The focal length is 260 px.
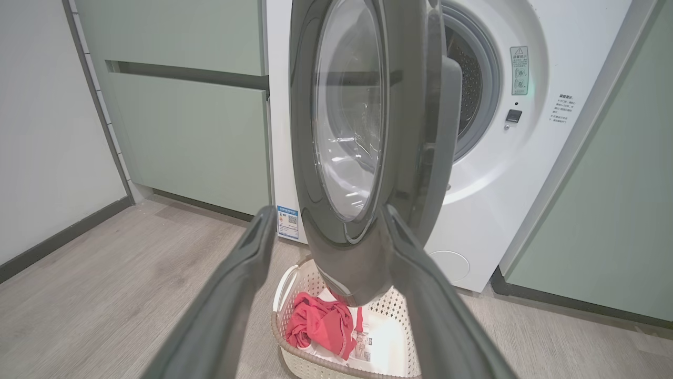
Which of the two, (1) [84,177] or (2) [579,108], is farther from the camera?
(1) [84,177]

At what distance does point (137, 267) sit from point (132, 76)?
535 millimetres

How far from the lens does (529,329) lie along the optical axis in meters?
0.623

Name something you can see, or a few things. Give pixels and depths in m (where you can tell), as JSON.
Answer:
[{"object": "door", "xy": [358, 131]}, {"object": "white wall", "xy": [42, 131]}, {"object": "clothes", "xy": [320, 327], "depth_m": 0.465}]

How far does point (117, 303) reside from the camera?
2.019ft

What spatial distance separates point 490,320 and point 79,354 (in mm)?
938

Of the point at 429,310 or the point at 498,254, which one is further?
the point at 498,254

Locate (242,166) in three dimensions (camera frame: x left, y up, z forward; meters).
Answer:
(0.261, 0.042, 0.723)

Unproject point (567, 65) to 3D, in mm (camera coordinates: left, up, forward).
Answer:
(-368, 185, 396)

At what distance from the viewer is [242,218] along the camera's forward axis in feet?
2.992

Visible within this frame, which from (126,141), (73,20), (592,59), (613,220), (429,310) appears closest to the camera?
(429,310)

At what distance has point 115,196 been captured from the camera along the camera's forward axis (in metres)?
0.904

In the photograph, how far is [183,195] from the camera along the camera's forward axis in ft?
2.873

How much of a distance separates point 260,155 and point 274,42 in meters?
0.276

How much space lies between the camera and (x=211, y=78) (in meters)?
0.634

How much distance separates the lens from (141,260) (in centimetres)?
74.2

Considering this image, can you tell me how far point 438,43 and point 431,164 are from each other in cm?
6.0

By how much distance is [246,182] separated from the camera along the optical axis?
74.9 centimetres
